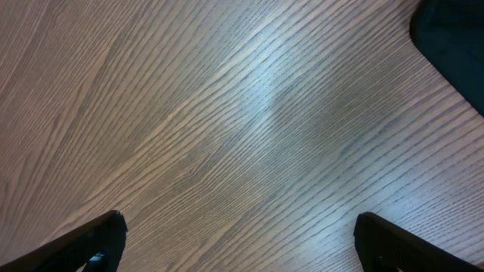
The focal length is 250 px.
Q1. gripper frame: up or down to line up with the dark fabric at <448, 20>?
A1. Up.

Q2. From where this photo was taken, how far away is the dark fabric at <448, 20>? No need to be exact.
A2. 213 millimeters.

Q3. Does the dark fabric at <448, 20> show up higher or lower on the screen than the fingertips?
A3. Higher.

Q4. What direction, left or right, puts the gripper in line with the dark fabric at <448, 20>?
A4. Right.

